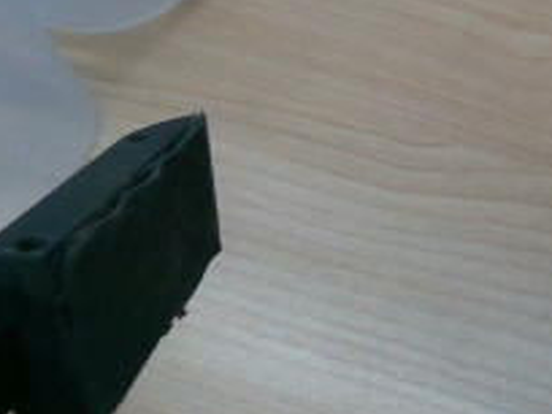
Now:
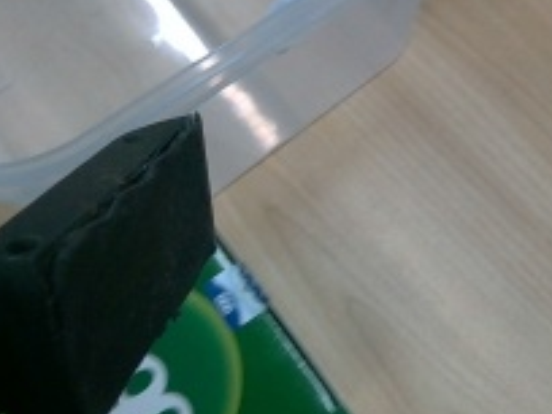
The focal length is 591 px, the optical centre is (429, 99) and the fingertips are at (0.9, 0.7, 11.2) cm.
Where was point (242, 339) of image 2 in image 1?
out of view
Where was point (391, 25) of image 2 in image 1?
[61, 115]
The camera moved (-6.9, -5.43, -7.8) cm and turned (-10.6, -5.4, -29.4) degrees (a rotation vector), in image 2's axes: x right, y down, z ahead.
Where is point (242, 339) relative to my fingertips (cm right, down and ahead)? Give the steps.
Same point in image 1: out of view, so can't triangulate
Depth ~ 15.1 cm
Right of the camera = (x - centre x) * depth / focal length = (242 - 429) * 15.1 / 591 = -4.8 cm
Down from the camera = (y - centre y) * depth / focal length = (339 - 99) * 15.1 / 591 = 6.1 cm
Offset = (right, down, depth) - fingertips = (-4.8, 6.1, 15.1) - (0.9, 0.7, 11.2) = (-5.7, 5.4, 3.9) cm
Between the fingers? no
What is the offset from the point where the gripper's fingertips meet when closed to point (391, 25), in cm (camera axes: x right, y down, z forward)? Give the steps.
Same point in image 1: (61, 115)
Lens distortion: small
Corrected for the turn = (61, 115) rotated by (10.6, 5.4, 29.4) degrees = (185, -157)
Disparity in x = 185 - 391 = -206 px
Pixels from centre = 185 - 429 = -244 px
Depth = (focal length * move right - pixels from centre * move ahead) / disparity = (591 * (-6.9) - (-244) * (-7.8)) / (-206) = (-4077.9 - 1903.2) / (-206) = -5981.1 / (-206) = 29.0 cm
Right of the camera = (x - centre x) * depth / focal length = (391 - 429) * 29.0 / 591 = -1.9 cm
Down from the camera = (y - centre y) * depth / focal length = (25 - 99) * 29.0 / 591 = -3.6 cm
Offset = (right, down, depth) - fingertips = (-1.9, -3.6, 29.0) - (0.9, 0.7, 11.2) = (-2.8, -4.3, 17.8) cm
Between the fingers? no
